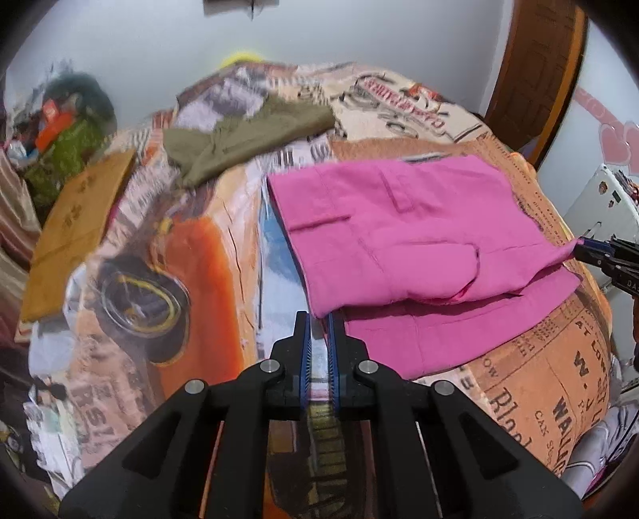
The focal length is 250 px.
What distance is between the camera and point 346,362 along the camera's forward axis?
0.274 feet

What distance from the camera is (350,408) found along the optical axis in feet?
0.21

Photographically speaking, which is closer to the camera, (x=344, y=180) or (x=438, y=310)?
(x=438, y=310)

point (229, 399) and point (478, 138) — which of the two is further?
point (478, 138)

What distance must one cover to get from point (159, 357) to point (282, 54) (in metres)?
1.58

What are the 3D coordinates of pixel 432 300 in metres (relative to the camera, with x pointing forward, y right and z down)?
(0.131, 0.065, 0.025)

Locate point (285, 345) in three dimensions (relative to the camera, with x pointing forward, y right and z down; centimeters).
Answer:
(9.5, -1.4, 3.6)

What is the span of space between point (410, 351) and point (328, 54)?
167.3 centimetres

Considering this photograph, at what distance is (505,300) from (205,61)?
5.305ft

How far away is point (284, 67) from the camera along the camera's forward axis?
599mm

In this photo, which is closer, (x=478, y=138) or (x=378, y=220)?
(x=378, y=220)

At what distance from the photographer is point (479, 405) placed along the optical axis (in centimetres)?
9.7

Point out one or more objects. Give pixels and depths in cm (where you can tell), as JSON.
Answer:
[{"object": "pink pants", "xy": [403, 236], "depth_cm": 17.0}, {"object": "wooden door", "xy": [535, 68]}, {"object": "cardboard sheet", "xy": [76, 228]}]

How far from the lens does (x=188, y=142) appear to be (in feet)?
1.28

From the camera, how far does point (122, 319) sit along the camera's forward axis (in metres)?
0.19

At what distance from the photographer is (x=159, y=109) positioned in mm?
1067

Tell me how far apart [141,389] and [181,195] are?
29.4 centimetres

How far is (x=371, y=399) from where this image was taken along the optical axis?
0.221 ft
